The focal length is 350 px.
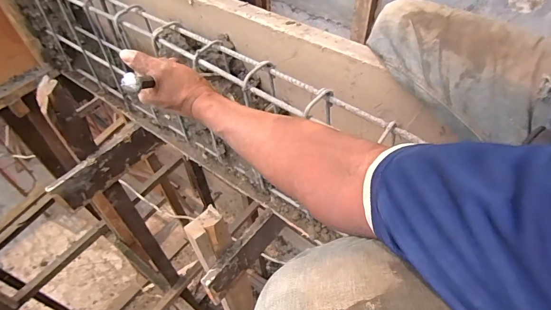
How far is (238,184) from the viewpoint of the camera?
3.181 ft

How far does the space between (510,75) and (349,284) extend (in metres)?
0.400

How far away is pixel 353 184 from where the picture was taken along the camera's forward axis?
0.870ft

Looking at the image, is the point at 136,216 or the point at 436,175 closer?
the point at 436,175

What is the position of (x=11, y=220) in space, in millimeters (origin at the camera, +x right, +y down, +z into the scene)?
(-1626, 405, 2171)

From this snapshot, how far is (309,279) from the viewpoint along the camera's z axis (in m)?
0.194

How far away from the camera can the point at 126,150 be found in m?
1.138

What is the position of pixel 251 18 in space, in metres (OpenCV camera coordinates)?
(-0.053, -0.294, 0.758)

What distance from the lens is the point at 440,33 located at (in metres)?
0.536

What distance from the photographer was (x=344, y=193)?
0.265 m

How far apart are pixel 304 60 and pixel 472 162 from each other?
59.4 centimetres

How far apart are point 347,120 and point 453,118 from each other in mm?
293

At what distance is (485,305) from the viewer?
0.531 ft

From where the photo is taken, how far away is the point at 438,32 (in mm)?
539

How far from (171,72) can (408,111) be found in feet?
1.435

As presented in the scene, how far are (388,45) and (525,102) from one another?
10.07 inches

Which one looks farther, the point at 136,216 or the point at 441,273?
the point at 136,216

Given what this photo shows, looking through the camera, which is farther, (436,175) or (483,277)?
(436,175)

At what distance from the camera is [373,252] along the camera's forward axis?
0.706 ft

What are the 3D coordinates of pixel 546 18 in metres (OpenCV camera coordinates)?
(0.887, -0.446, 1.155)

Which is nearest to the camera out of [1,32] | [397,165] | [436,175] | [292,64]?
[436,175]

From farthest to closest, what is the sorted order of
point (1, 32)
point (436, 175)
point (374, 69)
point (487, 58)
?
point (1, 32), point (374, 69), point (487, 58), point (436, 175)

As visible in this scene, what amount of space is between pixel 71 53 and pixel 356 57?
1030 mm
